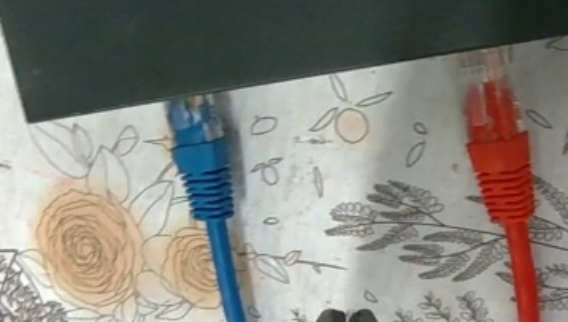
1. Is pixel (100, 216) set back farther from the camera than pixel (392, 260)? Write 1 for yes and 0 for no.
1
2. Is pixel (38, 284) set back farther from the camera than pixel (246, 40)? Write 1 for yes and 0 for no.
1
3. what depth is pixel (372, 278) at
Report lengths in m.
0.191 m.
